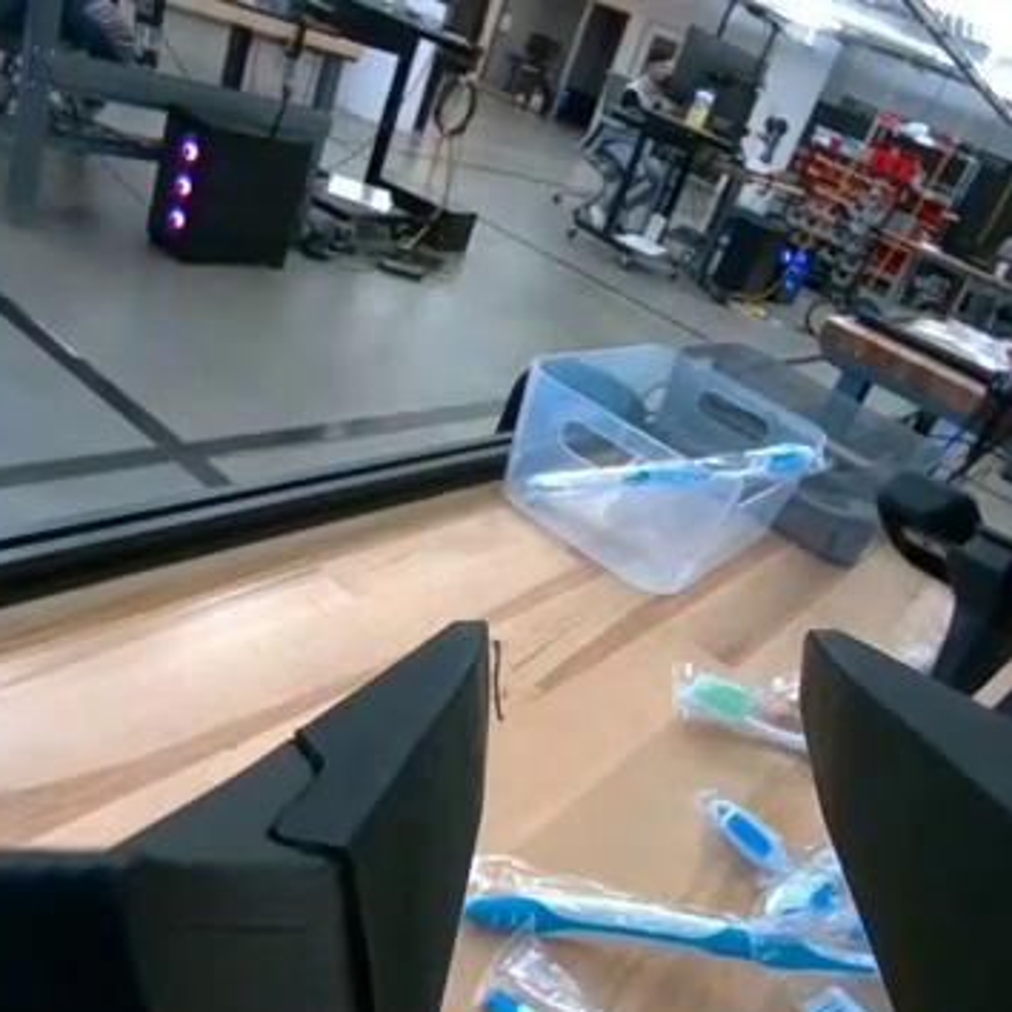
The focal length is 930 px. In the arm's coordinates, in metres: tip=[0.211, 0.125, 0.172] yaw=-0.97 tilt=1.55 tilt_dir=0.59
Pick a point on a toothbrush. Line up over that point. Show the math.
Toothbrush: at (553, 913)
Spot straight below the gripper: below the image
Gap right in the image ≈ 0.042 m
Gap up in the image ≈ 0.127 m
Image right, in the arm's axes = (cos(yaw), sin(yaw)) = (cos(-0.97), sin(-0.97)) = (0.565, -0.825)
Image up, in the arm's axes = (-sin(yaw), cos(yaw)) = (0.825, 0.565)
Move = gap right · image right + gap up · image up = 0.042 · (0.565, -0.825) + 0.127 · (0.825, 0.565) = (0.129, 0.037) m
Target = tip + move = (0.211, 0.125) + (0.129, 0.037) = (0.340, 0.162) m
Length of the move = √(0.129² + 0.037²) = 0.134 m
Lined up before moving (within 0.02 m)? 0.134 ≥ 0.02, so no
